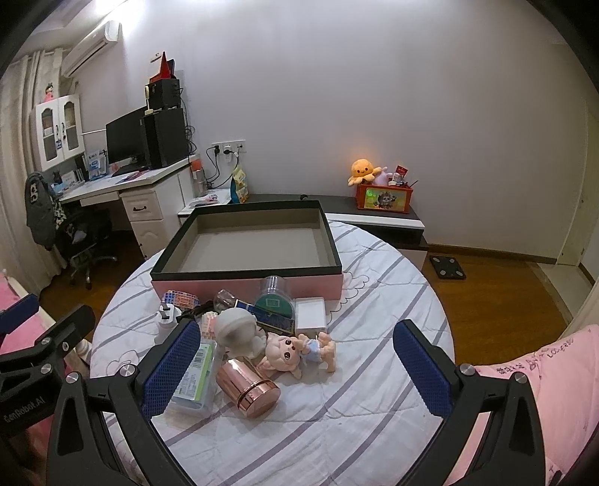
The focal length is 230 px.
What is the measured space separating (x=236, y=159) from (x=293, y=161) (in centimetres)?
38.5

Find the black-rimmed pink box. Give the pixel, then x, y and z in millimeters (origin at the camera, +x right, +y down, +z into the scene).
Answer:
[246,279], at (-63, 30, 299)

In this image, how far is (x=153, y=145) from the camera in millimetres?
1086

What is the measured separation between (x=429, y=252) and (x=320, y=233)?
5.046 ft

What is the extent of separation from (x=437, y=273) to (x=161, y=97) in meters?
2.152

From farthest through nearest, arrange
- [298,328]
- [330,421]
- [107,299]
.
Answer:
[107,299] > [298,328] > [330,421]

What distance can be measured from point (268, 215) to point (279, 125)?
42.51 inches

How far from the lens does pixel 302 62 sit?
3.379 ft

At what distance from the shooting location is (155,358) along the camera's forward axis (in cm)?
7.1

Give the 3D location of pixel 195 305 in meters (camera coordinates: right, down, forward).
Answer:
(-0.135, 0.067, 0.287)

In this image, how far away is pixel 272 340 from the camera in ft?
0.783

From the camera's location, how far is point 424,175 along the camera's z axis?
4.345 feet

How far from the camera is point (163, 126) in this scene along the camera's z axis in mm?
1059

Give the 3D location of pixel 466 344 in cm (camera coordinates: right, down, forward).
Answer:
(92.9, 48.1, 93.2)

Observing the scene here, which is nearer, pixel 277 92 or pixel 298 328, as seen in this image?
pixel 298 328

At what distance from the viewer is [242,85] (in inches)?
44.99

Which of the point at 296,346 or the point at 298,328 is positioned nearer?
the point at 296,346

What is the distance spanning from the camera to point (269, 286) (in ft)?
0.864
